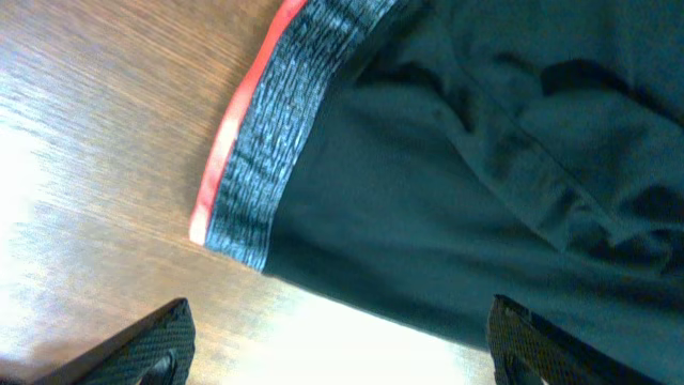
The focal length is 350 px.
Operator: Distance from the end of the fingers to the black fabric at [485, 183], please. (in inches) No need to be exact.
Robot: 6 in
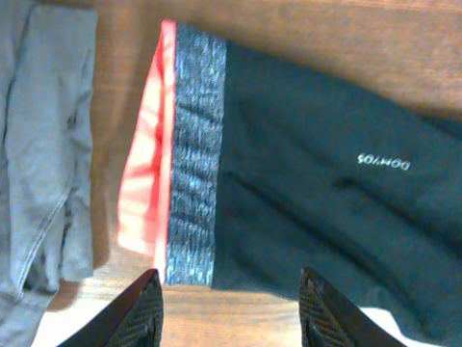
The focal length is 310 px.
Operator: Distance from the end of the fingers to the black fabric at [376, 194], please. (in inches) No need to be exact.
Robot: 8 in
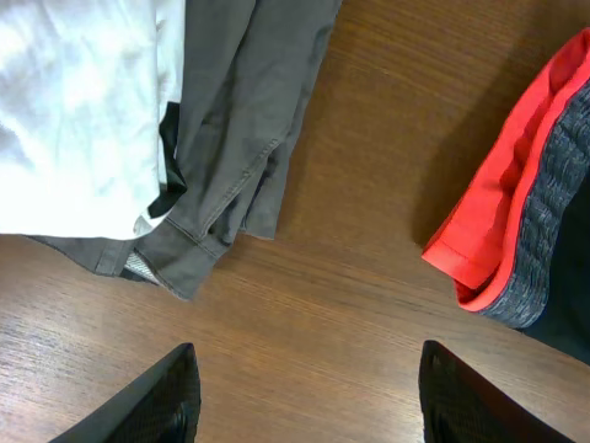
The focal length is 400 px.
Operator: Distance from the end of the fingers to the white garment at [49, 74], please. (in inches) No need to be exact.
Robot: 8 in
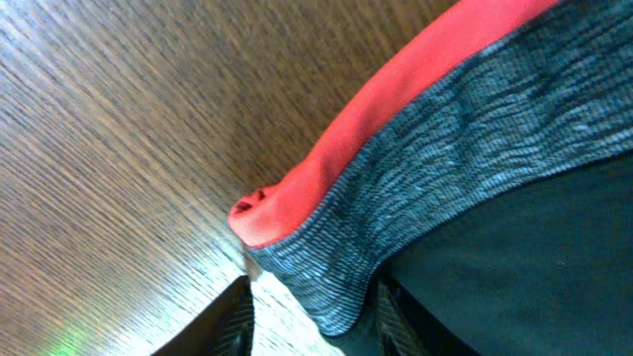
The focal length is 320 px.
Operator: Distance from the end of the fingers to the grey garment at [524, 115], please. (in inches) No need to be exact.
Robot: 3 in
